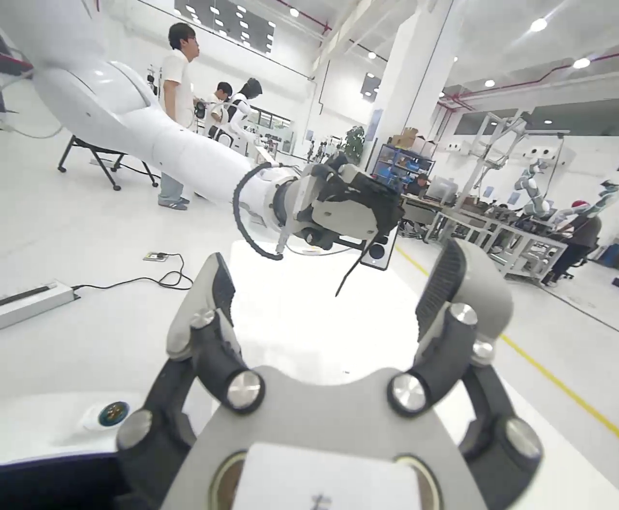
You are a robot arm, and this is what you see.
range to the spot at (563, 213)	3.3 m
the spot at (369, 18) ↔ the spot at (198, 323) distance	6.5 m
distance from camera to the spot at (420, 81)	4.2 m
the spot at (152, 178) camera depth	2.7 m
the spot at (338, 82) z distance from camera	5.8 m
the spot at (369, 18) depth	4.5 m
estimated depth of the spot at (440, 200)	4.2 m
